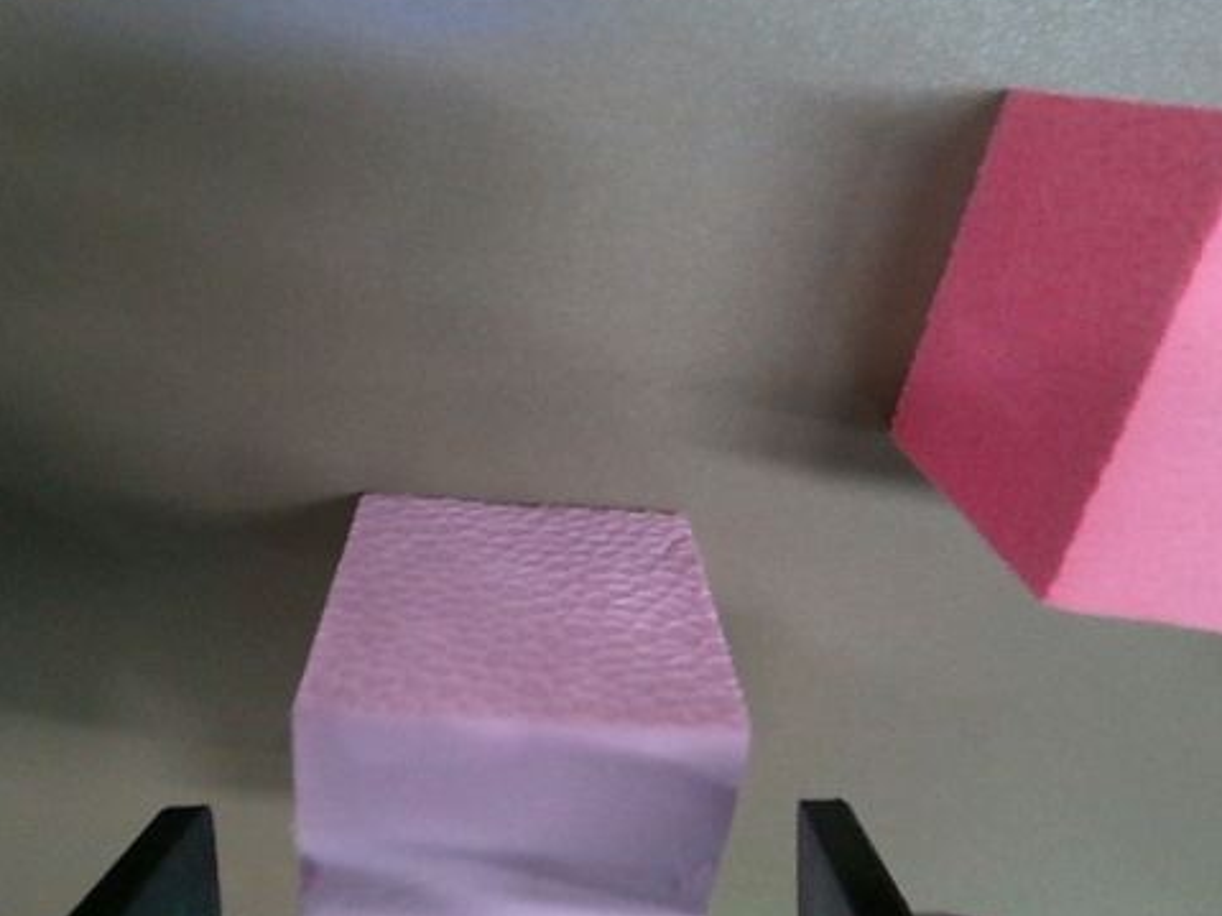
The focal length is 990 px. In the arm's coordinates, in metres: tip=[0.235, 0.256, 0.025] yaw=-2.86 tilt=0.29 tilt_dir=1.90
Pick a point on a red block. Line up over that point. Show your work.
Red block: at (1159, 429)
Going straight down, the gripper lands at: (510, 815)
Offset right in the picture ≈ 0.076 m
Offset up in the picture ≈ 0.078 m
Picture right, in the arm's axes = (cos(yaw), sin(yaw)) = (cos(-2.86), sin(-2.86)) = (-0.961, -0.278)
Picture up, in the arm's axes = (-sin(yaw), cos(yaw)) = (0.278, -0.961)
Move = offset right × picture right + offset up × picture up = 0.076 × (-0.961, -0.278) + 0.078 × (0.278, -0.961) = (-0.051, -0.096) m
Goal = tip + move = (0.235, 0.256) + (-0.051, -0.096) = (0.184, 0.160) m
Distance to move = √((-0.051)² + (-0.096)²) = 0.109 m
Already lined up (within 0.02 m)? 0.109 ≥ 0.02, so no
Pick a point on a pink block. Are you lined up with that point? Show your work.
Pink block: at (514, 861)
Going straight down, the gripper lands at: (510, 815)
Offset right in the picture ≈ 0.003 m
Offset up in the picture ≈ 0.021 m (measured in the arm's xy plane; from this camera angle, the point appears below the landing spot)
Picture right, in the arm's axes = (cos(yaw), sin(yaw)) = (cos(-2.86), sin(-2.86)) = (-0.961, -0.278)
Picture up, in the arm's axes = (-sin(yaw), cos(yaw)) = (0.278, -0.961)
Move = offset right × picture right + offset up × picture up = 0.003 × (-0.961, -0.278) + 0.021 × (0.278, -0.961) = (0.003, -0.021) m
Goal = tip + move = (0.235, 0.256) + (0.003, -0.021) = (0.238, 0.235) m
Distance to move = √(0.003² + (-0.021)²) = 0.021 m
Lined up (within 0.02 m)? 0.021 ≥ 0.02, so no
